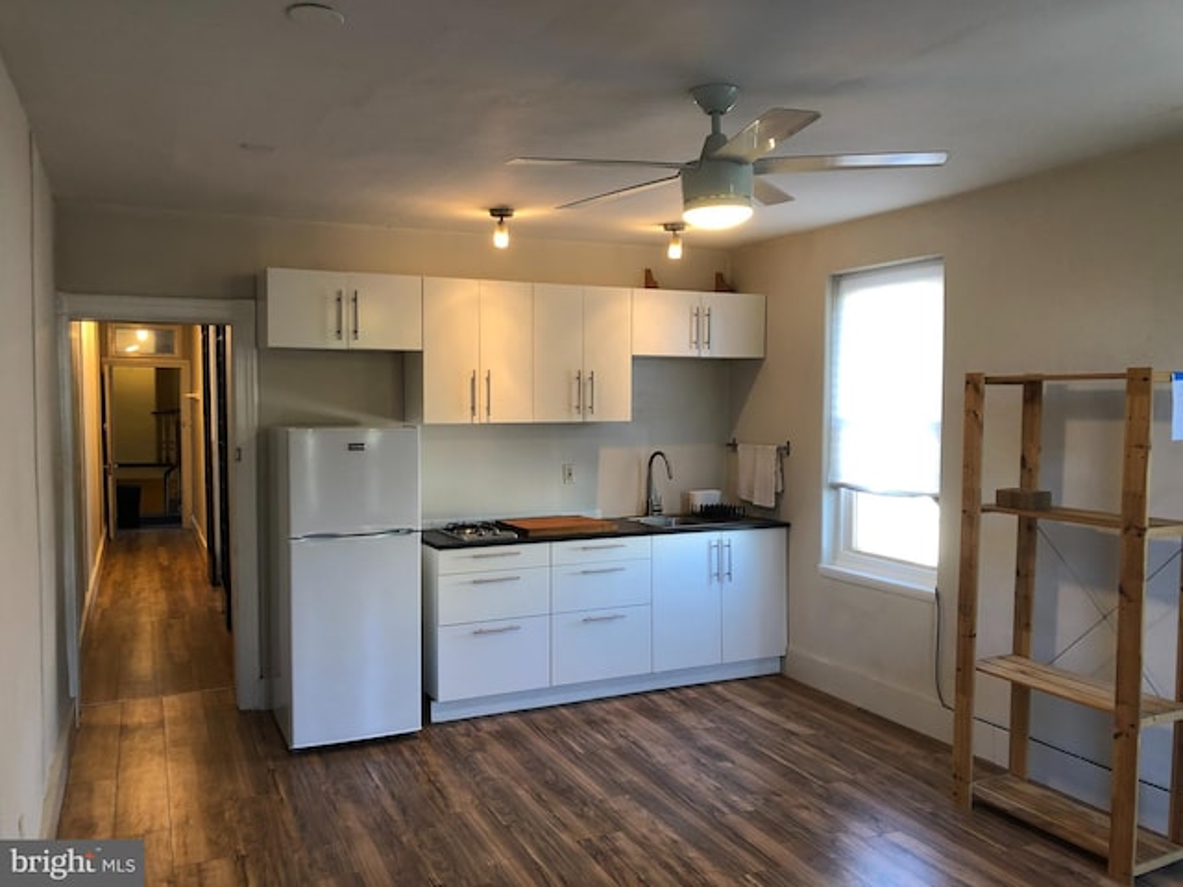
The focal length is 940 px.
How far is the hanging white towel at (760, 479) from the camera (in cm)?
541.0
